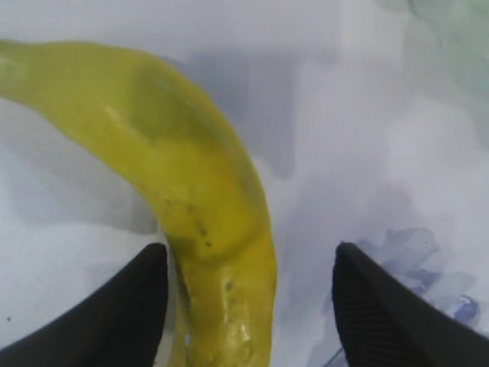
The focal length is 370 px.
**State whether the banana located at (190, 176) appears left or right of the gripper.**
Left

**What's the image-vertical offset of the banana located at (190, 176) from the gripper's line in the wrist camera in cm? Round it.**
4 cm up

